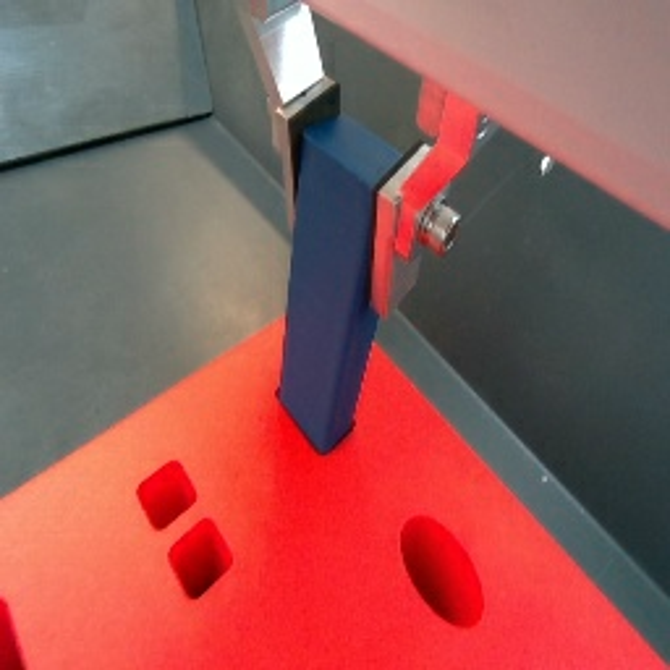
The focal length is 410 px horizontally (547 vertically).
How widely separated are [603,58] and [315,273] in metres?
0.10

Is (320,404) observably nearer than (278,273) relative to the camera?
Yes

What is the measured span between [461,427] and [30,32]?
0.43m

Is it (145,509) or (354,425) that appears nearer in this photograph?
(145,509)

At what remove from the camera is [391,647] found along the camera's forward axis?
0.467 feet

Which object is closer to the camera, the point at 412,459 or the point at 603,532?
the point at 412,459

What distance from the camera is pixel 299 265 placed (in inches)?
5.95

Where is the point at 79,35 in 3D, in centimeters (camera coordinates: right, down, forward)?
(-22.5, -20.5, 36.8)

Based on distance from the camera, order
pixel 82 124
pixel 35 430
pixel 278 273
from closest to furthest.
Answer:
pixel 35 430
pixel 278 273
pixel 82 124

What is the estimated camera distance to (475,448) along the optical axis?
10.22 inches

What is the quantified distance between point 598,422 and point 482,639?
0.470 ft

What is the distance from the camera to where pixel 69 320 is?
0.26 m

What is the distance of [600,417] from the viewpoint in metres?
0.24

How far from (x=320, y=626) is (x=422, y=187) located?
0.12 meters

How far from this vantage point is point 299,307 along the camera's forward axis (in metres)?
0.16

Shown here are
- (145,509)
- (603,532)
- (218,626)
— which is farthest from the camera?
(603,532)

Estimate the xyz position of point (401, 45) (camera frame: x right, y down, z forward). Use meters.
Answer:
(0.014, -0.042, 0.079)

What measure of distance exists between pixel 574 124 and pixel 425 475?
13.9 cm

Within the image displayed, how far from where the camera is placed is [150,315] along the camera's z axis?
10.81 inches

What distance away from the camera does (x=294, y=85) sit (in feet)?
0.41

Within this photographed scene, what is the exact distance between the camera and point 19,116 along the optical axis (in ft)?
1.11

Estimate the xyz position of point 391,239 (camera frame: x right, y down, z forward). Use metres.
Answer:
(0.019, -0.021, 0.119)

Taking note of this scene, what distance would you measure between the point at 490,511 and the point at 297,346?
0.328 feet
